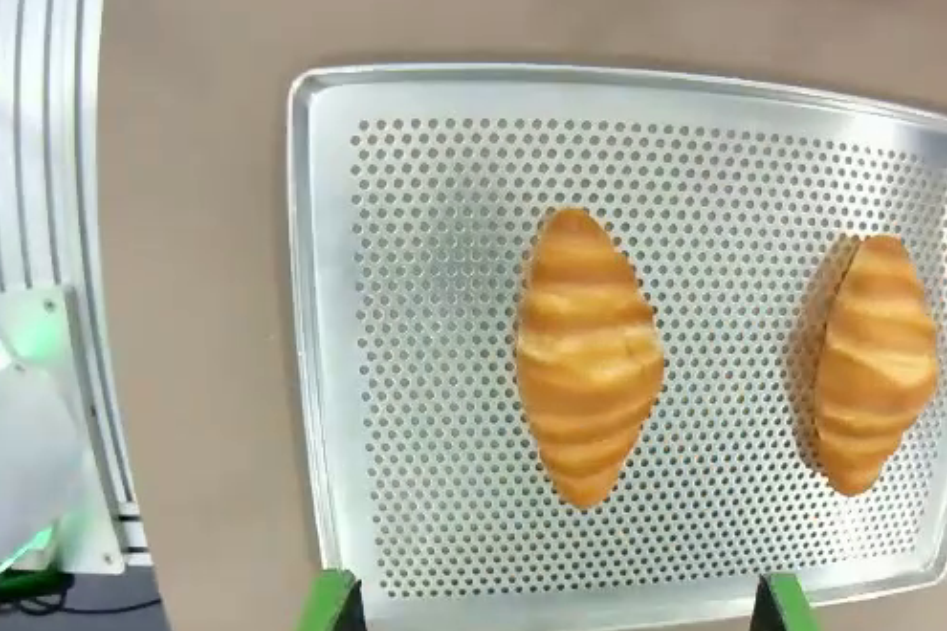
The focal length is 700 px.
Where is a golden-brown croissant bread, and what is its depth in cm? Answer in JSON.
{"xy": [588, 354], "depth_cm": 30.2}
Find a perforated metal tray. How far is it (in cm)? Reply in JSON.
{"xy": [729, 186], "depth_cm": 33.2}
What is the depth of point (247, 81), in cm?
28.5
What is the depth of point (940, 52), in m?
0.321
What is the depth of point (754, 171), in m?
0.331
